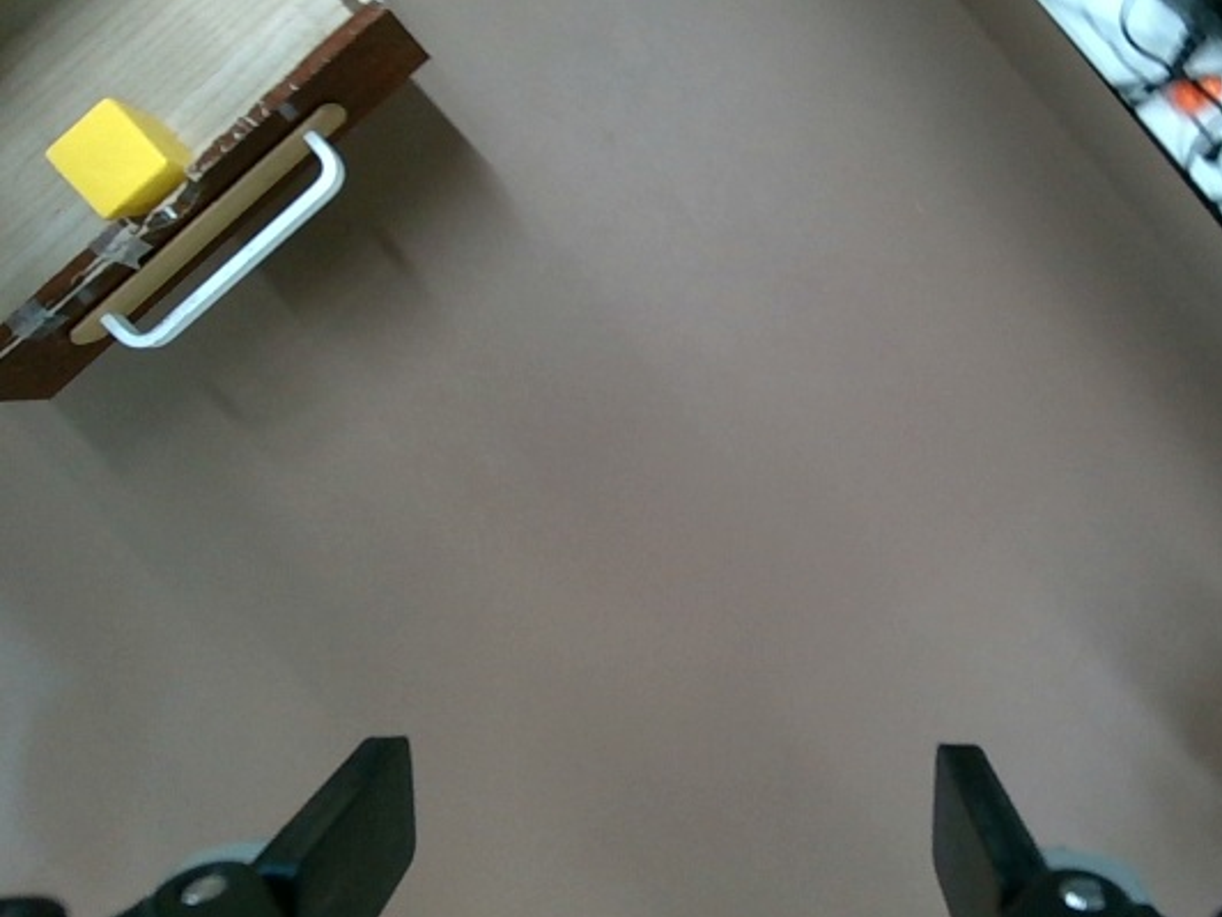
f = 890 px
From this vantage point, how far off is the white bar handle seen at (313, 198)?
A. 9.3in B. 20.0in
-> B.
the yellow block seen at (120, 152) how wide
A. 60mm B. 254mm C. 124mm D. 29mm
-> A.
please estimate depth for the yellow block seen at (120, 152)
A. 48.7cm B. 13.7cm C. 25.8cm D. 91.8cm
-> A.
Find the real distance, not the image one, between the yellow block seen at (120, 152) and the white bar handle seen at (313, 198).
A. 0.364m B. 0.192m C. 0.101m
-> C.
